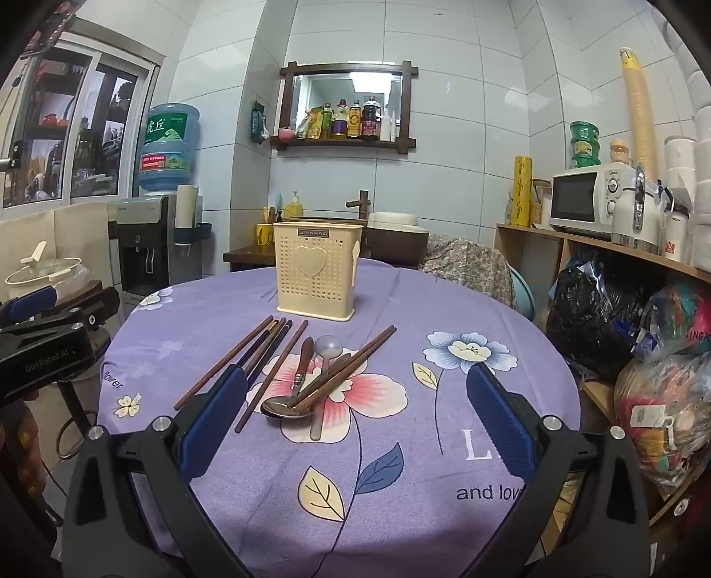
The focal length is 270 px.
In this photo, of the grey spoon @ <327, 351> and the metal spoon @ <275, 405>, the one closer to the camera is the metal spoon.
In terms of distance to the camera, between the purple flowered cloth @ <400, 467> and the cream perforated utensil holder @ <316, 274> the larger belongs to the cream perforated utensil holder.
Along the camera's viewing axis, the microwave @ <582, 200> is 70.6 cm out.
